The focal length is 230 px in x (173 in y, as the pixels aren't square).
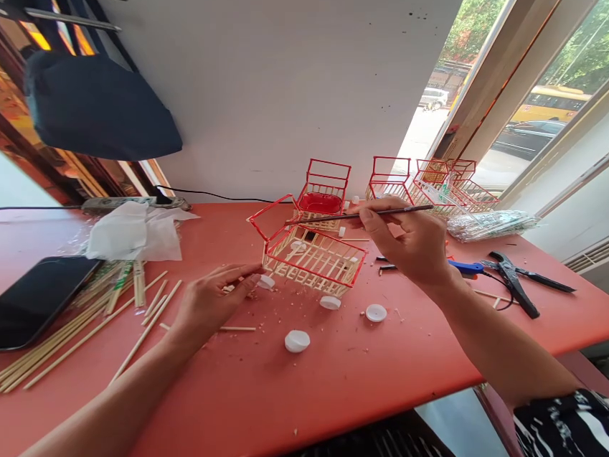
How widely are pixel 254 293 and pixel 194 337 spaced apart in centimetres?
11.8

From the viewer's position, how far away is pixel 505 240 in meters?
0.513

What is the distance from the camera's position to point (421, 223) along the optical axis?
193 millimetres

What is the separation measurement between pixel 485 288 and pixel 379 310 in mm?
234

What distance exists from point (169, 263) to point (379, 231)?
0.407 metres

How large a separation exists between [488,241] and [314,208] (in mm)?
459

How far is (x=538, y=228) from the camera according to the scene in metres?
0.518

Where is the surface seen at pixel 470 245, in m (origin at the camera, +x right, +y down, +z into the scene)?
(0.407, 0.055, 0.500)

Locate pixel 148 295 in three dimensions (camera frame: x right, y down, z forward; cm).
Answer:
(-22.9, 13.4, 40.0)

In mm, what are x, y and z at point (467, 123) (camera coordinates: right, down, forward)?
(518, -447, 644)

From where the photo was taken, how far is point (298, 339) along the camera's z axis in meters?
0.311

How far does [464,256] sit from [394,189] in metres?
0.282

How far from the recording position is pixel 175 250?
0.451 m

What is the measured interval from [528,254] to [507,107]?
0.508 metres

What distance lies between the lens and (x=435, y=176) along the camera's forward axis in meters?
0.702

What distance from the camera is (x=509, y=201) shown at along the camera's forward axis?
1028mm

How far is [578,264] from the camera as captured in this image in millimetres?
457

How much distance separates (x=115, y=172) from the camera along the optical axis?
0.574 metres
